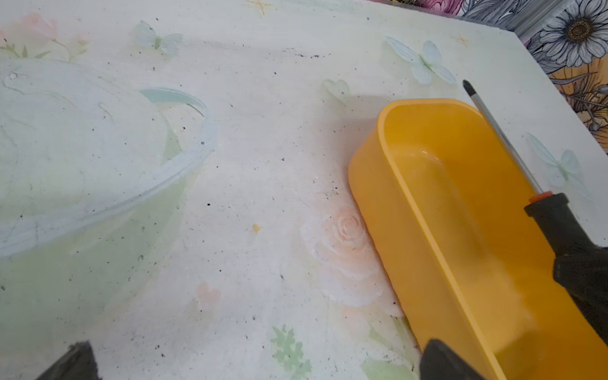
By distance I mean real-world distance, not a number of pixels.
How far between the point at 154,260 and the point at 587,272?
27.6cm

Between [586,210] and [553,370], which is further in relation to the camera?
[586,210]

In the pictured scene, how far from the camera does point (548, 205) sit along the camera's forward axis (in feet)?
0.832

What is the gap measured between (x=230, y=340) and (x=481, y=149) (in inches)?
11.60

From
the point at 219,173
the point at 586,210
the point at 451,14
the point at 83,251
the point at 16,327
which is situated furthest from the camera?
the point at 451,14

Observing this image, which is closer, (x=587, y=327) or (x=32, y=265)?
(x=32, y=265)

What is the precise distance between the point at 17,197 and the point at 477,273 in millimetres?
378

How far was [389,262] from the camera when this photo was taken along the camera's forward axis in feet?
0.900

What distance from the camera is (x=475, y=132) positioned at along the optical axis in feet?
1.158

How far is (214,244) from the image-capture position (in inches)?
9.05

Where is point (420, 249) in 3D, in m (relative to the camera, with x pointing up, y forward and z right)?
(-0.038, 0.242, 0.078)

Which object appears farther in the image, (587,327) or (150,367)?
(587,327)

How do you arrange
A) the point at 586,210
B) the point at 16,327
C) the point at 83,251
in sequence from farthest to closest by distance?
the point at 586,210
the point at 83,251
the point at 16,327

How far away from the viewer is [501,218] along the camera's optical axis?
0.351 meters

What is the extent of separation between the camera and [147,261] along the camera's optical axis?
20.4 cm

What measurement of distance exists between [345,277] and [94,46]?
27.3 centimetres

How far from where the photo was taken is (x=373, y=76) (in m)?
0.417

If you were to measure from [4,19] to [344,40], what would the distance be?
0.351 metres

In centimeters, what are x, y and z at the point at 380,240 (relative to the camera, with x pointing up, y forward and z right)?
(-3.7, 28.0, 5.9)

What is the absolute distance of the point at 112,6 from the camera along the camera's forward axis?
0.280 meters

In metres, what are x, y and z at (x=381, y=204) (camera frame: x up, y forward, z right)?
(-0.010, 0.269, 0.058)

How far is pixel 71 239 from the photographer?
18.8 centimetres

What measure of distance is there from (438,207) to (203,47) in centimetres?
27.8
